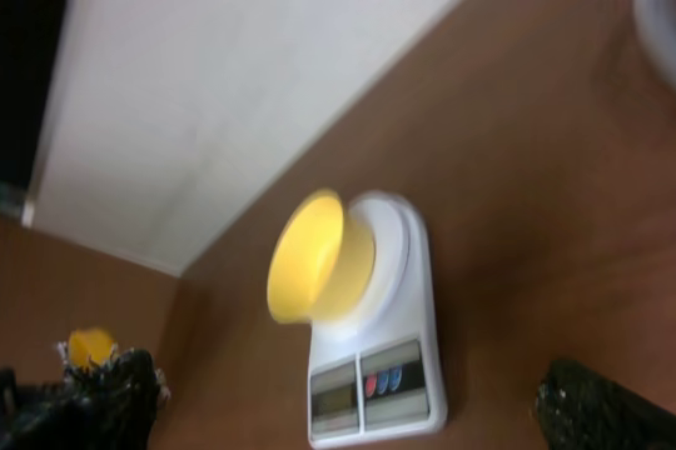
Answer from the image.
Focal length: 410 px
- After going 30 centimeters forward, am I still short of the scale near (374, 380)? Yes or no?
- No.
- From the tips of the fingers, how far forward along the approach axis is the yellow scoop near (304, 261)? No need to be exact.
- Roughly 29 centimeters.
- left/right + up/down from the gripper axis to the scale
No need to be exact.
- Right 2 centimeters; down 17 centimeters.
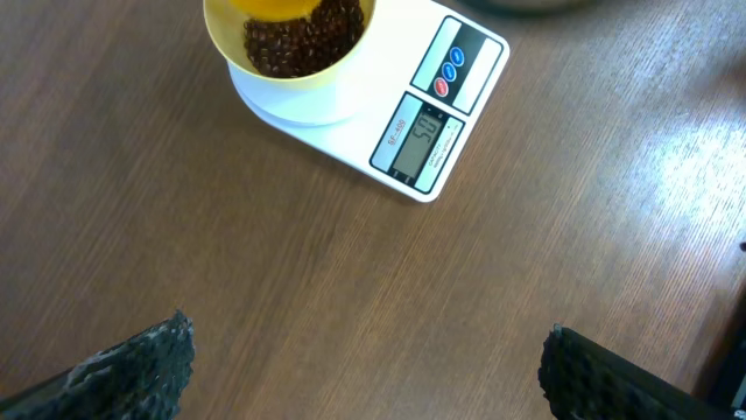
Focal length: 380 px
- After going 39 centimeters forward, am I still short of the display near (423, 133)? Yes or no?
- No.
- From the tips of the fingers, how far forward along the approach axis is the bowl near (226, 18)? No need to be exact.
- Roughly 22 centimeters.
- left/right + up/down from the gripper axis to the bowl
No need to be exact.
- Left 10 centimeters; up 8 centimeters.
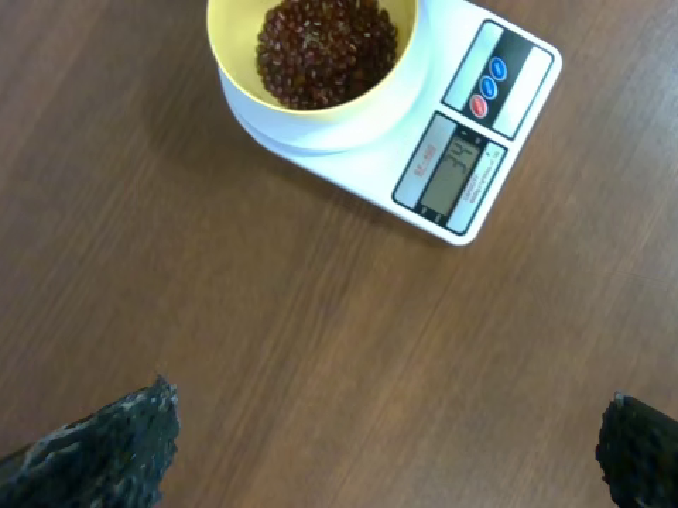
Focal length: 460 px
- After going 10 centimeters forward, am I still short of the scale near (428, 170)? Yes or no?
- Yes.
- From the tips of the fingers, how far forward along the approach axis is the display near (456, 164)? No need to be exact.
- Roughly 23 centimeters.
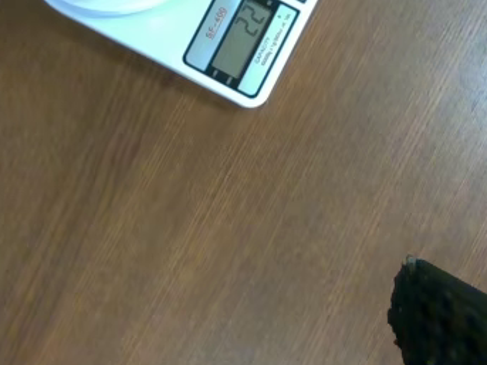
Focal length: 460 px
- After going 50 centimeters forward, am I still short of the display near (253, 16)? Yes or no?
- No.
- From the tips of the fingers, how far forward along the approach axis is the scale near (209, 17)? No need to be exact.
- Roughly 23 centimeters.
